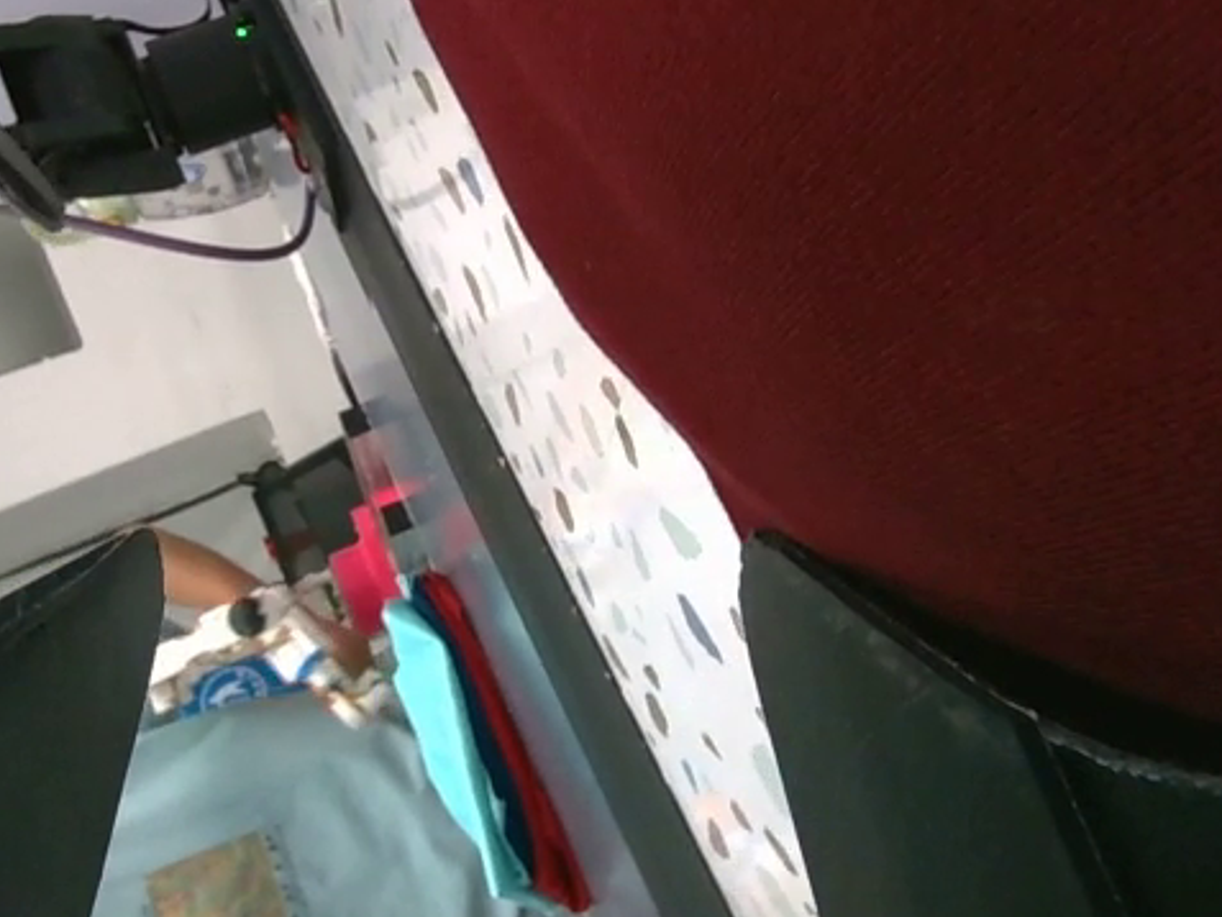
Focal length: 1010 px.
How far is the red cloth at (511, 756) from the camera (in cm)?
70.3
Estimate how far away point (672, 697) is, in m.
0.292
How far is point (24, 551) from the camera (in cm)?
249.7
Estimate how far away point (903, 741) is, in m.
0.098
